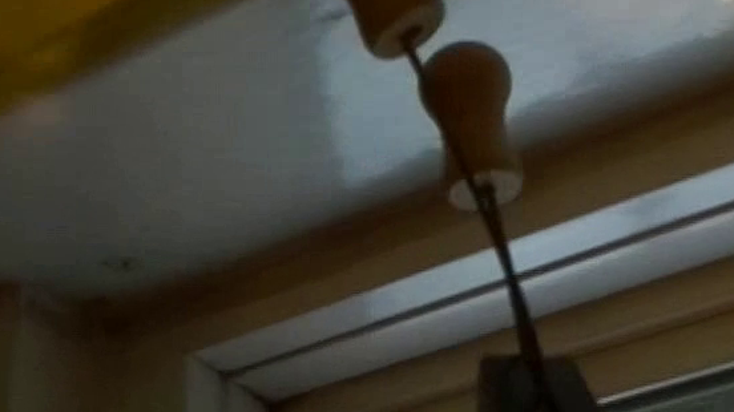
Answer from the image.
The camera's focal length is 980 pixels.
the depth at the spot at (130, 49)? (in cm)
roughly 22 cm
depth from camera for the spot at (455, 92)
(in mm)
roughly 174 mm
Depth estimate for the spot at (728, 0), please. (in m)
roughly 0.23 m
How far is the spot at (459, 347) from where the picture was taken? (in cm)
roughly 32 cm
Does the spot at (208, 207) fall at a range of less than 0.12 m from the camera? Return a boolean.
false
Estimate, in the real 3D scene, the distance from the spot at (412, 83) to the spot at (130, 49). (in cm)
roughly 7 cm
